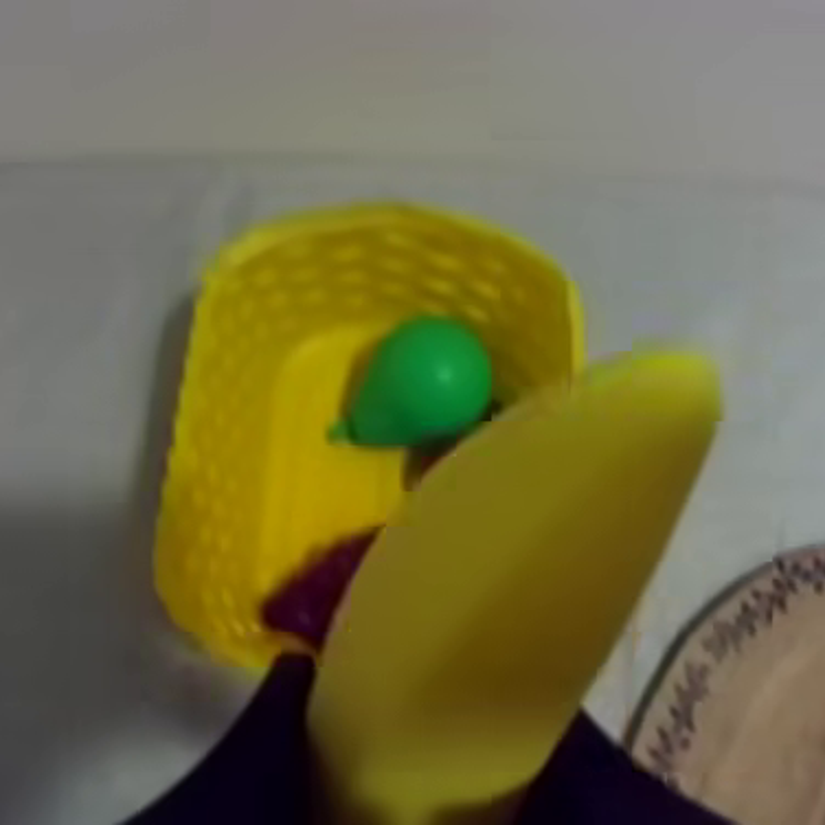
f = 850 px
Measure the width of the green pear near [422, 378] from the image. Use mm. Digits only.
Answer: 77
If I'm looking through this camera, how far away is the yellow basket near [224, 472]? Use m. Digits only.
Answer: 0.459
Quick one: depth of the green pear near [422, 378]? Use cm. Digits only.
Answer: 46.1
